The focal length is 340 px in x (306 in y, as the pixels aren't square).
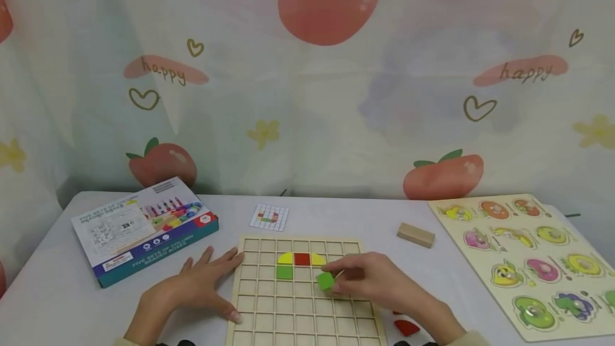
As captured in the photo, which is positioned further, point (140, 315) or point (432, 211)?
point (432, 211)

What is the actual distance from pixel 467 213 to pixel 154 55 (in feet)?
2.19

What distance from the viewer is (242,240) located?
0.63m

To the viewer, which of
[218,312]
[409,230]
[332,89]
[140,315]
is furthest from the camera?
[409,230]

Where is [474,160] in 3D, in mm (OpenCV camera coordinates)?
(322, -28, 736)

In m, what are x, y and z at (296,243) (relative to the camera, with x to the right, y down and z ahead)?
(-0.022, 0.141, 0.637)

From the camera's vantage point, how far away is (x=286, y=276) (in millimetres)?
582

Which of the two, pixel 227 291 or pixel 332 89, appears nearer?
pixel 227 291

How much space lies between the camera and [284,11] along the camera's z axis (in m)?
0.49

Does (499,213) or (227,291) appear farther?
(499,213)

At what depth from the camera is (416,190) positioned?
77.6cm

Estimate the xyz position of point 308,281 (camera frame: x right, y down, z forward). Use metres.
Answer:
(-0.001, 0.196, 0.575)

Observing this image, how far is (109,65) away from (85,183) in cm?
30.4

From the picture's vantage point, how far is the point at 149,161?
2.211 feet

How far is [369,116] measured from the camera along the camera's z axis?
2.138 ft

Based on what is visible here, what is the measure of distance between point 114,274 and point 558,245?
0.77 meters

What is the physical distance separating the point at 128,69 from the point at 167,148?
191 mm

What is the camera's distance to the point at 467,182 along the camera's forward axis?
30.53 inches

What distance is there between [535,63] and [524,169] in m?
0.24

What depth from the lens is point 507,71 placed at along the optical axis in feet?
1.97

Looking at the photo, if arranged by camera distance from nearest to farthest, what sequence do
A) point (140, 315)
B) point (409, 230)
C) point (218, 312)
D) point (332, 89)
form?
point (140, 315) → point (218, 312) → point (332, 89) → point (409, 230)

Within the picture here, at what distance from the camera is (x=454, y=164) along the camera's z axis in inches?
28.89

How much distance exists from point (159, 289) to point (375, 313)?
1.042ft
